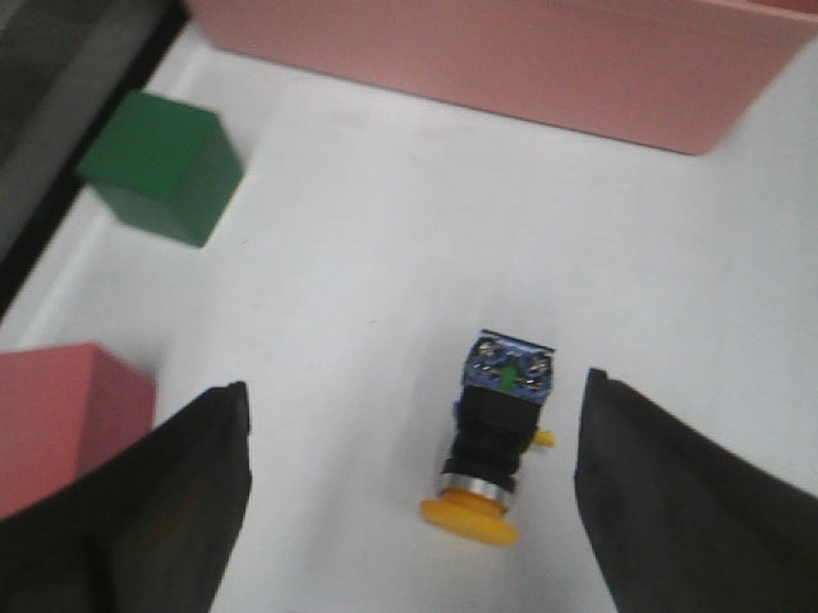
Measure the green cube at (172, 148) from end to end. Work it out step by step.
True span ≈ 6.8 cm
Edges: (131, 224), (195, 108)
Apparent span = sqrt((195 - 131)^2 + (224 - 108)^2) = 132 px
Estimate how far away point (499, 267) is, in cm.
30.8
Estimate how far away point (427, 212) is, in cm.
32.2
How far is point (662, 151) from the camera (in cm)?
32.8
